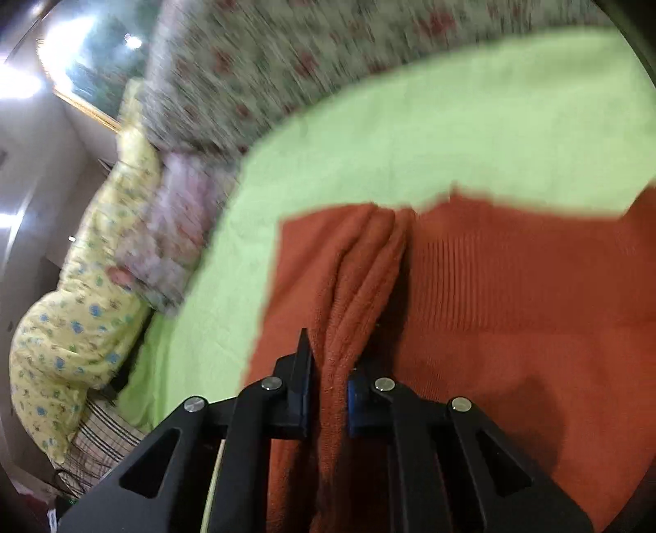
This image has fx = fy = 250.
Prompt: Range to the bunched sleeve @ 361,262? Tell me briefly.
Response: Approximately 0.113m.

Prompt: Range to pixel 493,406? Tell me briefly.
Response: Approximately 0.082m.

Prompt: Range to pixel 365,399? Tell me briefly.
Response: Approximately 0.072m.

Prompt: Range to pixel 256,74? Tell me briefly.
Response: Approximately 0.268m.

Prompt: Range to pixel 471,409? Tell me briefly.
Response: Approximately 0.061m.

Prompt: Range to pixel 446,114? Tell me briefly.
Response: Approximately 0.165m.

